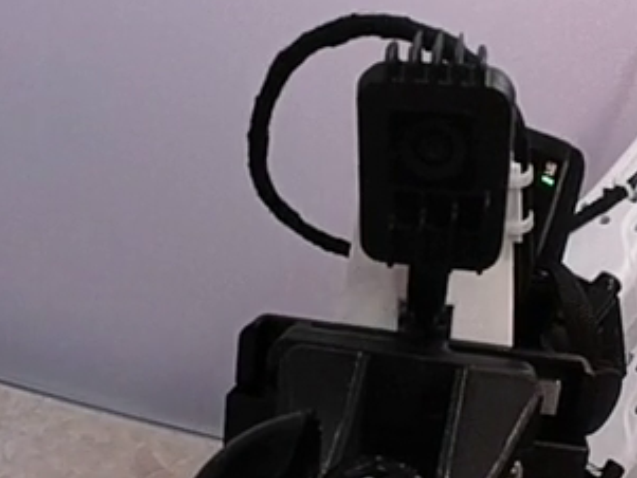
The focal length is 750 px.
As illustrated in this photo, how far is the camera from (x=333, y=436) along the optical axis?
15.6cm

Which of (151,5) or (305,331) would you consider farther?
(151,5)

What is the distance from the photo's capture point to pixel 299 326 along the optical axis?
20.0cm

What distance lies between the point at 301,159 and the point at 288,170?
0.050ft

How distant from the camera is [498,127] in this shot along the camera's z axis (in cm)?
16.1

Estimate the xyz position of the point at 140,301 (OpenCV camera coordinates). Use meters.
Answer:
(-0.178, 0.063, 0.733)

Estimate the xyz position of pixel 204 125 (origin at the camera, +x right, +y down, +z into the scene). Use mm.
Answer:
(-101, -102, 661)

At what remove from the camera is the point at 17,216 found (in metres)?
0.74

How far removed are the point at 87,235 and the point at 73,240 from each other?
0.065ft

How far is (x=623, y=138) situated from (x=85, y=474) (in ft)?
1.76

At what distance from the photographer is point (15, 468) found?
0.59 m

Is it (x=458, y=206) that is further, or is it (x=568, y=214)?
(x=568, y=214)

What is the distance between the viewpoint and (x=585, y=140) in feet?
1.95

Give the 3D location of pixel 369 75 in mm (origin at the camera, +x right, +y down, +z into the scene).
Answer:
(12, -36, 164)

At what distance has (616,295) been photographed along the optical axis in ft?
1.04

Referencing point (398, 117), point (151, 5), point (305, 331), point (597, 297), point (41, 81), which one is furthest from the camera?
point (41, 81)

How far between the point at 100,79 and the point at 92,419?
1.071ft

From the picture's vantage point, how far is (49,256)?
742mm

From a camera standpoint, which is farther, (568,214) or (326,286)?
(326,286)

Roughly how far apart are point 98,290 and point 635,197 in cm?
55.5

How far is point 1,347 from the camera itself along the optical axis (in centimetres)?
79.6

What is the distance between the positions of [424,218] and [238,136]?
0.50 metres

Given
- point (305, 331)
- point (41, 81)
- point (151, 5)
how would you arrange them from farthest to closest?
point (41, 81)
point (151, 5)
point (305, 331)
